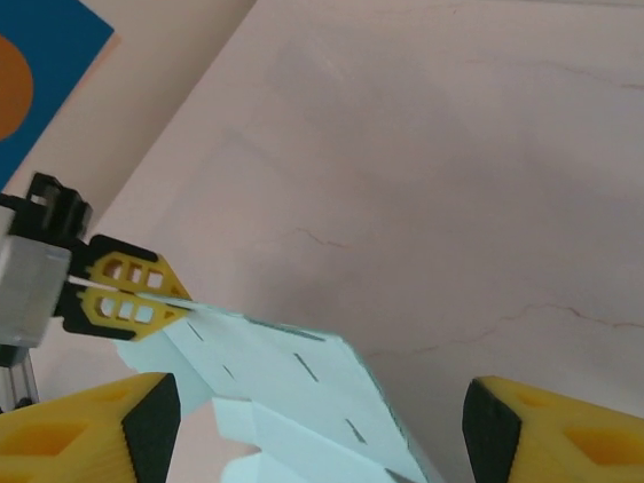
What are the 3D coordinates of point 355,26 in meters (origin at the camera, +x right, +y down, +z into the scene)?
(0.041, -0.263, 0.546)

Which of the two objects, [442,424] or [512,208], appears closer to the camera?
[442,424]

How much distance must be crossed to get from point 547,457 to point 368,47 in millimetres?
518

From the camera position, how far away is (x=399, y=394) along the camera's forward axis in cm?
32.9

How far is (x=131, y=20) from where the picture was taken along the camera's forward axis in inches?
27.13

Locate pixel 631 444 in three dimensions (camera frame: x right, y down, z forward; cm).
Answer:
(4.6, 3.0, 6.7)

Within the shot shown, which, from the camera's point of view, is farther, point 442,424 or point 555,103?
point 555,103

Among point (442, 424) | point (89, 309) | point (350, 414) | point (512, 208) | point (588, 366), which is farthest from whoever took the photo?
point (512, 208)

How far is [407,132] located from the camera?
1.402ft

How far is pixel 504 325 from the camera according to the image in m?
0.31

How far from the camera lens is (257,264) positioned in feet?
1.55

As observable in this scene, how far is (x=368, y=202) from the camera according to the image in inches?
16.56

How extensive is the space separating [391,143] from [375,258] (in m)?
0.12

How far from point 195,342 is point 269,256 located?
0.511 ft

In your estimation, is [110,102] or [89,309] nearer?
[89,309]

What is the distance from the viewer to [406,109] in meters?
0.44

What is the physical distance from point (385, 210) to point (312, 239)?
3.18 inches

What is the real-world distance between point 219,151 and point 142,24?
0.922 feet

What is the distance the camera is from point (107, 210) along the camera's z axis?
2.437 ft

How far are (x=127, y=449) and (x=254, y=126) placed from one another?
54.8 cm

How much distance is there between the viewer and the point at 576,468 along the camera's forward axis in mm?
59

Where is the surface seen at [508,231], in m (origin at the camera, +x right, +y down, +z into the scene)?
(0.137, -0.007, 0.331)

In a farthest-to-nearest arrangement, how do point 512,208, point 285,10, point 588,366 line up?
point 285,10, point 512,208, point 588,366
